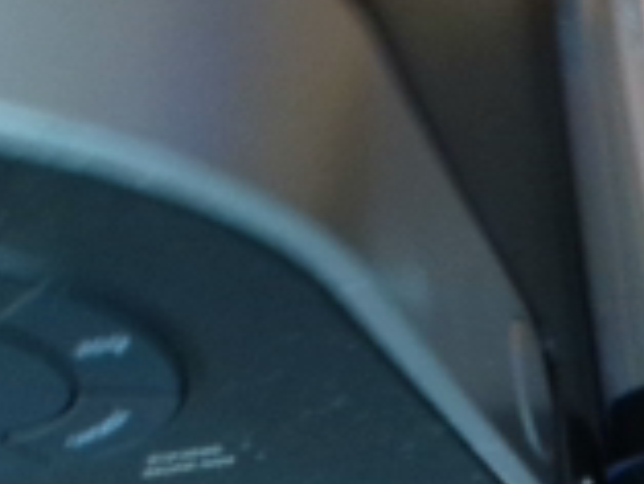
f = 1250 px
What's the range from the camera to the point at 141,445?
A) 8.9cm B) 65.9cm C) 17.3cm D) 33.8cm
C
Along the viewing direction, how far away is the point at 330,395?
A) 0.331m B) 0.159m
B
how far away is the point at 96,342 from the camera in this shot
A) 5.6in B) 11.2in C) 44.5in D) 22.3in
A
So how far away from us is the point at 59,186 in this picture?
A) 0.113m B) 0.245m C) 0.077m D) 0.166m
A
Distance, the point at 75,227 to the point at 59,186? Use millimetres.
8mm.
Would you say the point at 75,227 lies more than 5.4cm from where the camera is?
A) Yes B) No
A
